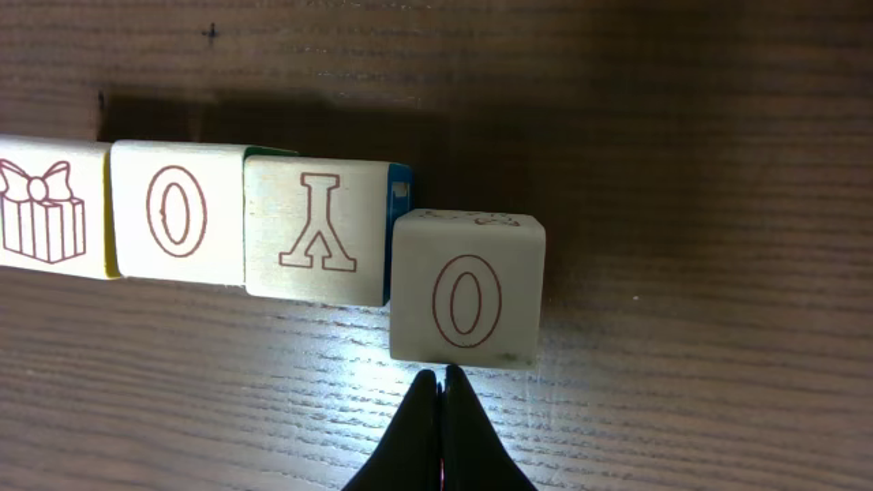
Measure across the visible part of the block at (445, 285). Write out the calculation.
Actual size ≈ 2.9 cm
Opposite edges: (391, 282), (541, 293)
Size in the image = √((541 − 391)² + (293 − 282)²) = 150 px
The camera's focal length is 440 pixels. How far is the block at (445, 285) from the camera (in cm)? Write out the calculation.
Depth = focal length × actual size / size in the image = 440 × 2.9 / 150 = 8.5 cm
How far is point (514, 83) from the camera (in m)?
0.108
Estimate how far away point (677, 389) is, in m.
0.115
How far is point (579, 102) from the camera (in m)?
0.107
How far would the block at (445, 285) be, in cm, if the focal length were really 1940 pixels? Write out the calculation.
Depth = focal length × actual size / size in the image = 1940 × 2.9 / 150 = 37.5 cm
